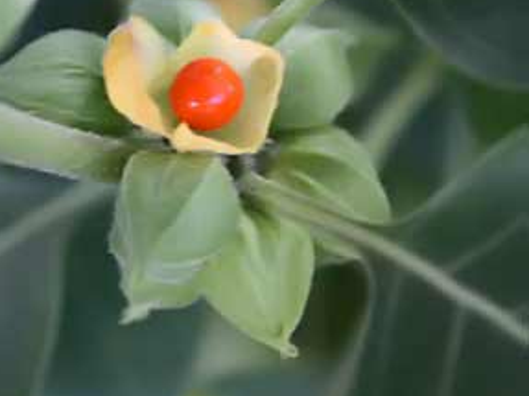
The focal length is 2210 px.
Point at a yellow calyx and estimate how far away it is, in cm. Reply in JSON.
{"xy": [163, 63], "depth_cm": 19.4}
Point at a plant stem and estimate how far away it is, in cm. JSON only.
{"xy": [23, 140], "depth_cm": 17.8}
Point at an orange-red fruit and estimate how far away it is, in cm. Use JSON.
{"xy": [207, 94], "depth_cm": 18.8}
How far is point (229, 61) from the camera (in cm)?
19.2
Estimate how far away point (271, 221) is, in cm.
19.7
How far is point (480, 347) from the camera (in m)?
0.223
